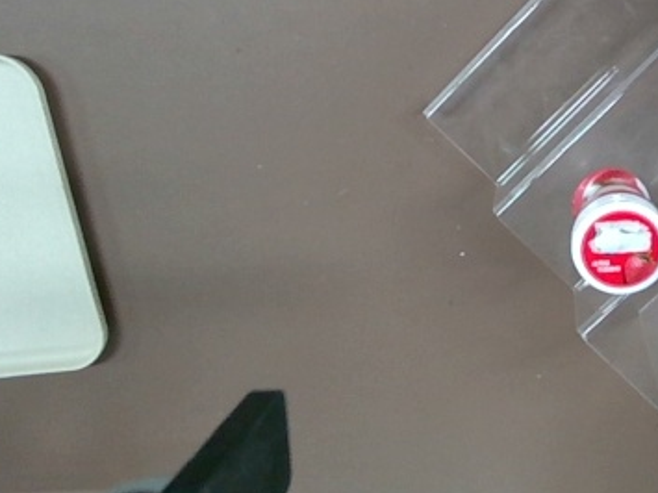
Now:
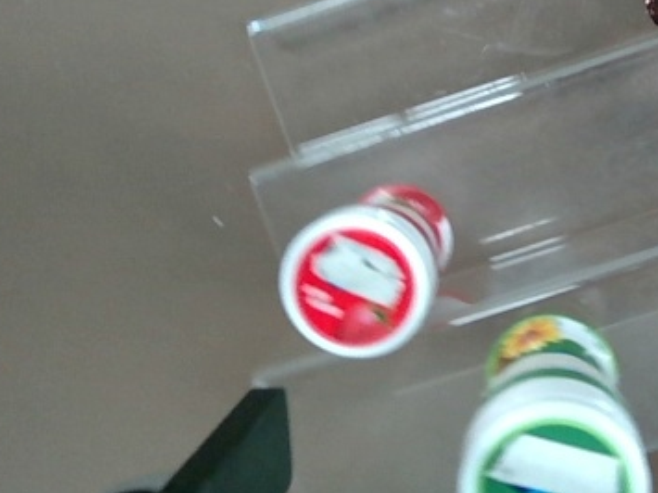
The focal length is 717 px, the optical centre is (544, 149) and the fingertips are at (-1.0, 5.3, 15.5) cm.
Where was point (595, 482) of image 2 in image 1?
out of view
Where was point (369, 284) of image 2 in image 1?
[630, 242]
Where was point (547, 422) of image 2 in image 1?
out of view
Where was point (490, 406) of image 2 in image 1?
out of view
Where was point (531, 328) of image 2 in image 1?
out of view
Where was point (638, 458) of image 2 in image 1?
out of view
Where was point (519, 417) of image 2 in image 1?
out of view
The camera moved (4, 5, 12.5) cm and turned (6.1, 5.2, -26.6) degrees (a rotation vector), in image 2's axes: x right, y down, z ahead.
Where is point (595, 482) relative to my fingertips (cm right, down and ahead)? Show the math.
In image 1: out of view, so can't triangulate
Depth by eye ≈ 20.2 cm
Right of the camera = (x − centre x) × depth / focal length = (595 − 544) × 20.2 / 717 = 1.4 cm
Down from the camera = (y − centre y) × depth / focal length = (482 − 149) × 20.2 / 717 = 9.4 cm
Offset = (right, down, depth) − fingertips = (1.4, 9.4, 20.2) − (-1.0, 5.3, 15.5) = (2.4, 4.1, 4.7) cm
Is that point where the fingertips would close? no
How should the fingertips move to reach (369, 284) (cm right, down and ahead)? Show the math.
In image 1: (630, 242)
Lens distortion: small
With the camera's turn undone = (630, 242) rotated by (-6.1, -5.2, 26.6) degrees = (499, 332)
Parallax in x = 499 − 369 = 130 px
Pixels from centre = 499 − 544 = -45 px
Depth = (focal length × move right − pixels from centre × move ahead) / parallax = (717 × 4 − (-45) × 12.5) / 130 = (2868 − (-562.5)) / 130 = 3430.5 / 130 = 26.4 cm
Right of the camera = (x − centre x) × depth / focal length = (369 − 544) × 26.4 / 717 = -6.4 cm
Down from the camera = (y − centre y) × depth / focal length = (284 − 149) × 26.4 / 717 = 5.0 cm
Offset = (right, down, depth) − fingertips = (-6.4, 5.0, 26.4) − (-1.0, 5.3, 15.5) = (-5.4, -0.3, 10.9) cm
Is that point where the fingertips would close? no
